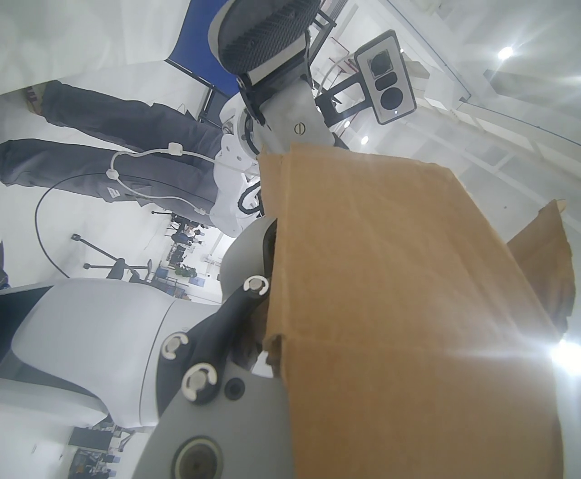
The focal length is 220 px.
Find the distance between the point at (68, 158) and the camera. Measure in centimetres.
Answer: About 74 cm.
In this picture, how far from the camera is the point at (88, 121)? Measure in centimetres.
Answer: About 82 cm.
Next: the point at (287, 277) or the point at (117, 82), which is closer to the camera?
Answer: The point at (287, 277).
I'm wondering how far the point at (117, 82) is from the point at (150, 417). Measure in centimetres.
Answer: About 182 cm.
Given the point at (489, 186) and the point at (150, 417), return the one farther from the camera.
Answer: The point at (489, 186).
